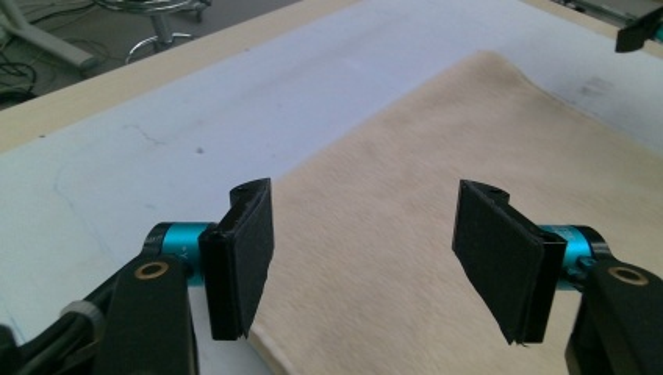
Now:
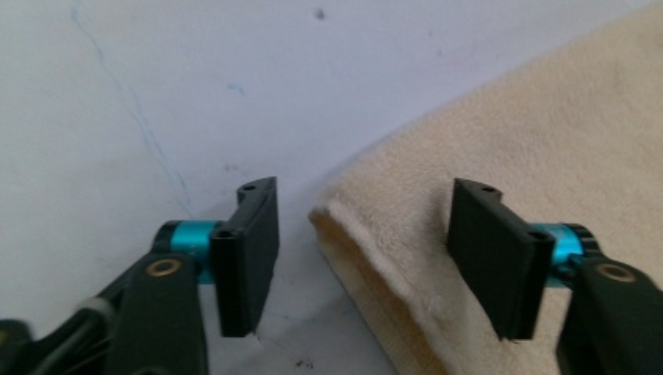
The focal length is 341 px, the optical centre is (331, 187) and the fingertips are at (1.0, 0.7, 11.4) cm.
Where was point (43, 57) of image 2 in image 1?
[40, 215]
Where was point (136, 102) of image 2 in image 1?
[94, 227]
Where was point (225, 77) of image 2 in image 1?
[143, 200]
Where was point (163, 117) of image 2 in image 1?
[109, 232]
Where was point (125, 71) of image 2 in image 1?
[86, 211]
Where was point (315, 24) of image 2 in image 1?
[197, 157]
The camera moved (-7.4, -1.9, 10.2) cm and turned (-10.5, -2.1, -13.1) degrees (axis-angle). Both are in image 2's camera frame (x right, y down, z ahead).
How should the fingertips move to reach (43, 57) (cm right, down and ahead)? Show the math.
Same point in image 1: (40, 215)
Lens distortion: small
Corrected for the turn = (40, 215) rotated by (10.5, 2.1, 13.1) degrees = (64, 88)
Shift in y = 88 - 57 = 31 px
Pixels from centre = 88 - 187 = -99 px
Depth = (focal length * move down - pixels from centre * move ahead) / shift = (341 * (-1.9) - (-99) * 10.2) / 31 = (-647.9 - (-1009.8)) / 31 = 361.9 / 31 = 11.7 cm
Right of the camera = (x - centre x) * depth / focal length = (43 - 331) * 11.7 / 341 = -9.9 cm
Down from the camera = (y - centre y) * depth / focal length = (57 - 187) * 11.7 / 341 = -4.5 cm
From the fingertips = (right, down, depth) - fingertips = (-9.9, -4.5, 11.7) - (1.0, 0.7, 11.4) = (-10.9, -5.2, 0.3) cm
If I closed now, would that point be between the fingertips? no
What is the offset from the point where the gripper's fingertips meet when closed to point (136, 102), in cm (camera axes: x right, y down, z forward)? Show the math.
Same point in image 1: (94, 227)
Lens distortion: small, but the point shifts too little to triangulate reliably
Depth: about 12.0 cm
Right of the camera = (x - centre x) * depth / focal length = (136 - 331) * 12.0 / 341 = -6.9 cm
Down from the camera = (y - centre y) * depth / focal length = (102 - 187) * 12.0 / 341 = -3.0 cm
From the fingertips = (right, down, depth) - fingertips = (-6.9, -3.0, 12.0) - (1.0, 0.7, 11.4) = (-7.9, -3.7, 0.6) cm
If I closed now, would that point be between the fingertips? no
